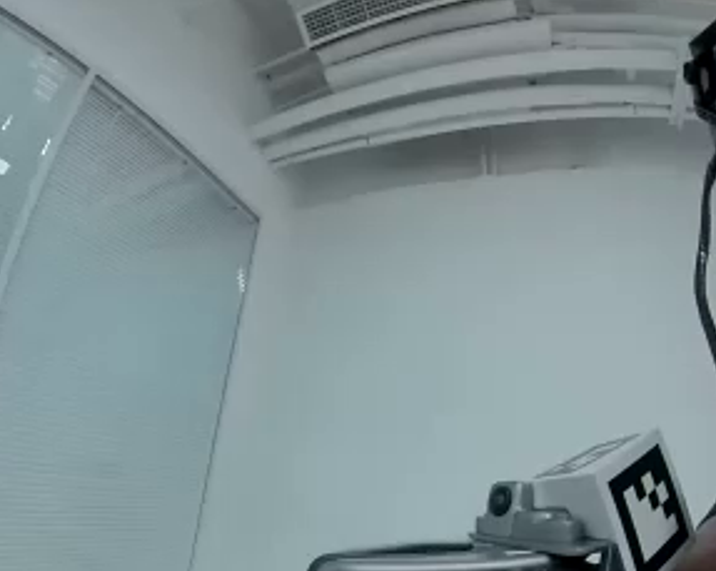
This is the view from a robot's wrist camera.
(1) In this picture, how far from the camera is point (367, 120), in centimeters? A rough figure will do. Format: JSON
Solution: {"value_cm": 212}
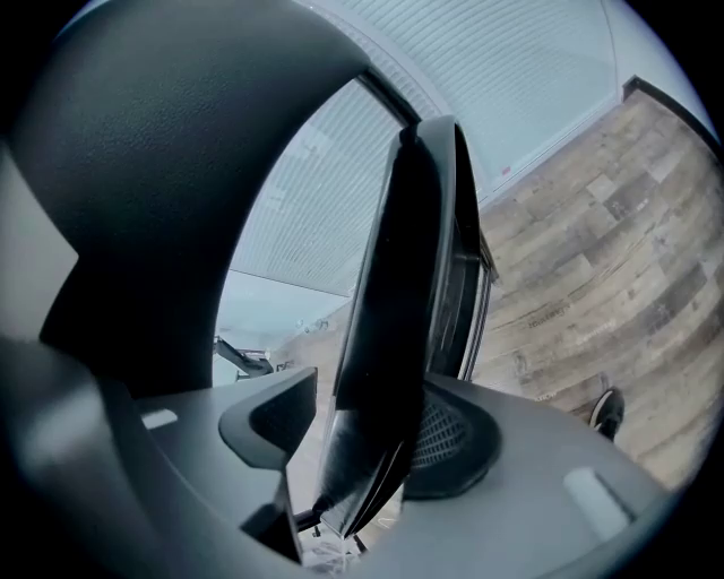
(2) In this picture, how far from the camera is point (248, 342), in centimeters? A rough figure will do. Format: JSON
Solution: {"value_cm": 214}
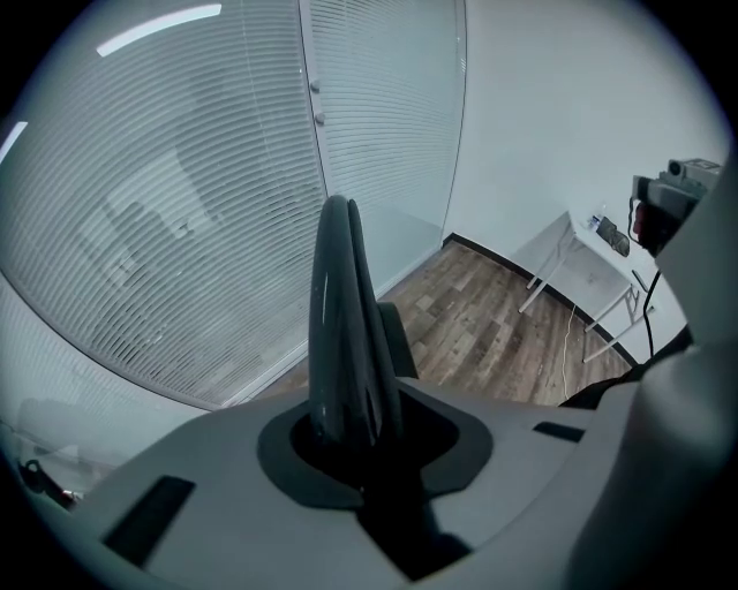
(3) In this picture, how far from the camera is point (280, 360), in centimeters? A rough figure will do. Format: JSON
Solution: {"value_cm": 97}
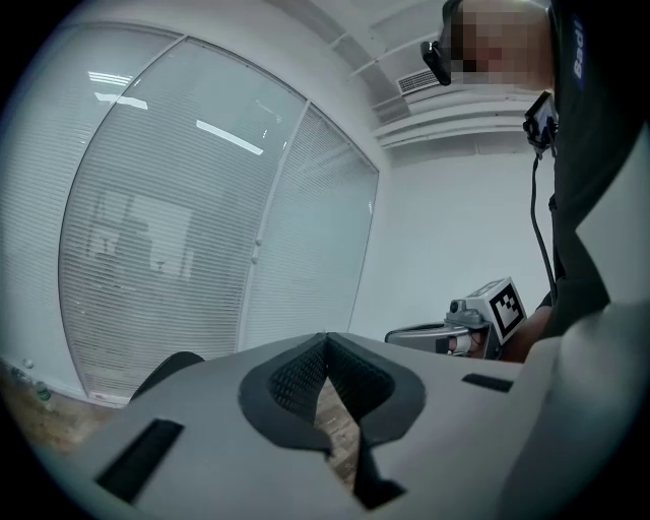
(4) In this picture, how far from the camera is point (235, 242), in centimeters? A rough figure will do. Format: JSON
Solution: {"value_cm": 80}
